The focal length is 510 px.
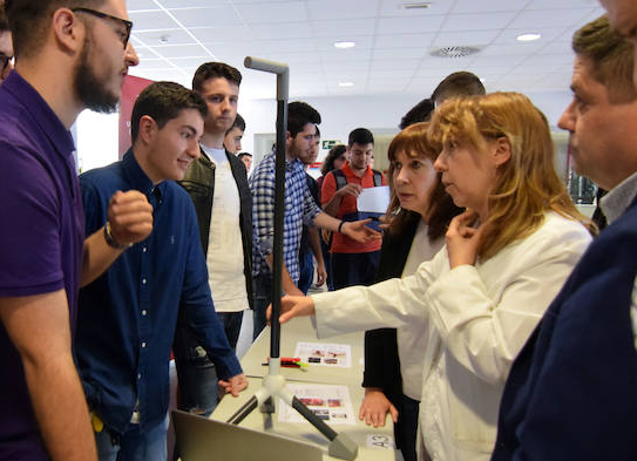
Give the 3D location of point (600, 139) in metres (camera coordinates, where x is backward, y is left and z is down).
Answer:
(-0.95, -0.51, -0.16)

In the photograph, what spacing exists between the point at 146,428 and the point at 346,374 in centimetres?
69

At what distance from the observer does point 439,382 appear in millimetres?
1260

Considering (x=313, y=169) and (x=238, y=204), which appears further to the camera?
(x=313, y=169)

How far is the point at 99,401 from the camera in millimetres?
1408

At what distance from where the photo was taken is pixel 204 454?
893mm

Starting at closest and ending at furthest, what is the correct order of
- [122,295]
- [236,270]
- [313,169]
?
[122,295] → [236,270] → [313,169]

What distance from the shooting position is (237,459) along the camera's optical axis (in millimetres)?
852

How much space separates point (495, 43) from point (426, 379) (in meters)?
6.45

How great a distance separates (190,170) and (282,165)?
52.2 inches

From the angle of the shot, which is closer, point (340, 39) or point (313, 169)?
point (340, 39)

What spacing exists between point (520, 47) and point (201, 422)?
23.9 ft

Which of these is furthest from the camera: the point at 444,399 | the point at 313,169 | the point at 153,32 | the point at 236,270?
the point at 313,169

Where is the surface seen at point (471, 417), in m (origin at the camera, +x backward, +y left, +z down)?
(-1.18, -0.36, 0.44)

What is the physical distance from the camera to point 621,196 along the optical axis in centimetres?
81

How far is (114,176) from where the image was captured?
164 centimetres

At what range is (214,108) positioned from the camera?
258 cm

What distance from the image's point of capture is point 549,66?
319 inches

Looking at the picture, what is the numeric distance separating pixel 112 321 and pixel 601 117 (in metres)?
1.34

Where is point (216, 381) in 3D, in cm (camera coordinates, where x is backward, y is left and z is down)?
(-212, 44, 66)

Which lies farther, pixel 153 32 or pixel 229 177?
pixel 153 32

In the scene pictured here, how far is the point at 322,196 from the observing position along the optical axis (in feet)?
15.8

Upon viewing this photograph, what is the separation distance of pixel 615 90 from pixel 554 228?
0.34 meters
